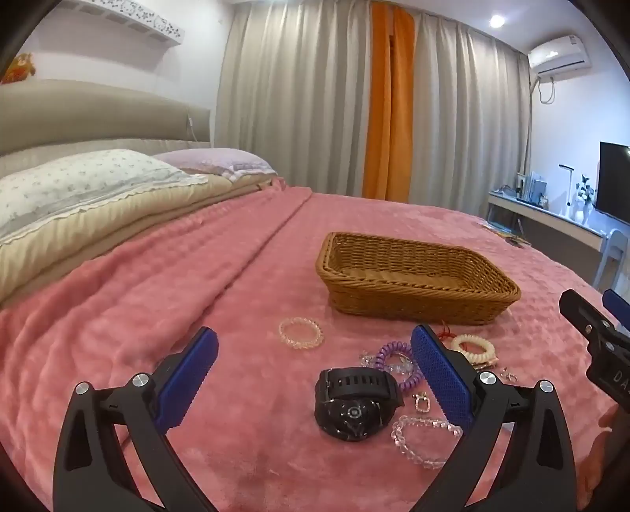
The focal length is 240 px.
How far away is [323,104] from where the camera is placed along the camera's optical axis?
1735 mm

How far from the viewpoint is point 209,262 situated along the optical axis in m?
0.37

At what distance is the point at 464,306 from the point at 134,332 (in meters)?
0.37

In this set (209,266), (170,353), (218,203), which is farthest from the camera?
(218,203)

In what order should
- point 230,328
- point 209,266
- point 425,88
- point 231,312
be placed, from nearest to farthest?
point 230,328 < point 231,312 < point 209,266 < point 425,88

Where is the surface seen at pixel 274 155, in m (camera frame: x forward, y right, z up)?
(1.946, -0.347, 0.913)

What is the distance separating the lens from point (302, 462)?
120mm

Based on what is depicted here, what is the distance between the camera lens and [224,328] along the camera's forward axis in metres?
0.25

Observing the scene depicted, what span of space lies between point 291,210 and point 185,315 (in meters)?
0.64

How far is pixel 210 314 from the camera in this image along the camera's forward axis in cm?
26.4

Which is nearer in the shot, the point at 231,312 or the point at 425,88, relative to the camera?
the point at 231,312

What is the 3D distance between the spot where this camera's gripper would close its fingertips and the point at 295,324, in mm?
145

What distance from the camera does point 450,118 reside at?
5.417 feet

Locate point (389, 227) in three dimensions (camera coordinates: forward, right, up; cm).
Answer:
(75.9, 24.2, 11.1)

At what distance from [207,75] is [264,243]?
202.1cm

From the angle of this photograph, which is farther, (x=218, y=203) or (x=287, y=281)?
(x=218, y=203)

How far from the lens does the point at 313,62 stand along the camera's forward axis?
5.172 ft

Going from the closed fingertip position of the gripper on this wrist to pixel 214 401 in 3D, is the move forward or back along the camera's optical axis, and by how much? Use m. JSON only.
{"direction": "forward", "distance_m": 0.027}

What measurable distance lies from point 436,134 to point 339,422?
2.26m

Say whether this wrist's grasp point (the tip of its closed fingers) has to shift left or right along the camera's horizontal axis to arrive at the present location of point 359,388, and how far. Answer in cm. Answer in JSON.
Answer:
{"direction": "right", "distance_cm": 2.8}

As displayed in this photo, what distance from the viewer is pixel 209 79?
60.14 inches

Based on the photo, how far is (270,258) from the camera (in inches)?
17.36

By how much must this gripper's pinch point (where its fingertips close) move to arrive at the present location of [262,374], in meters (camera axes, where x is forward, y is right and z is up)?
(0.065, -0.046, -0.065)

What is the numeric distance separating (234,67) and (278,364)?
8.249 ft

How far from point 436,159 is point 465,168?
11.94 inches

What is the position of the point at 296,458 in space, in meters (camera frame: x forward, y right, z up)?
(0.123, -0.012, -0.133)

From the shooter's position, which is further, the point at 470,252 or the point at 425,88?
the point at 425,88
